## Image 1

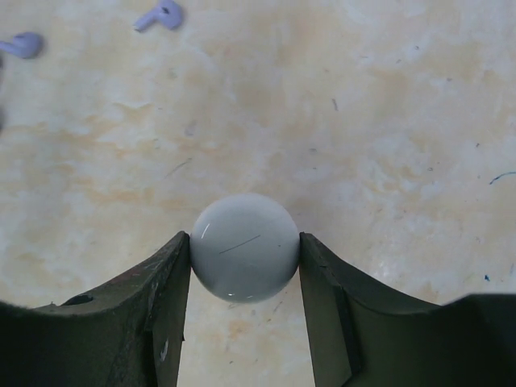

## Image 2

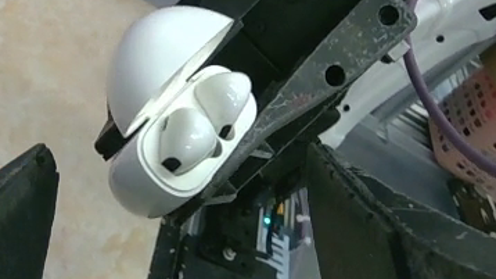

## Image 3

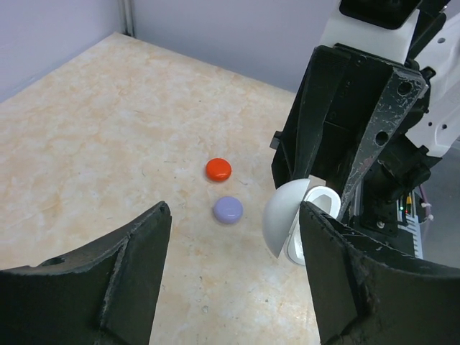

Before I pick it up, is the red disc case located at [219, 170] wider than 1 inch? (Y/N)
Y.
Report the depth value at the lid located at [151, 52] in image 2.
4.8 inches.
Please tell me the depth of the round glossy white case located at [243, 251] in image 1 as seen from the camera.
5.1 inches.
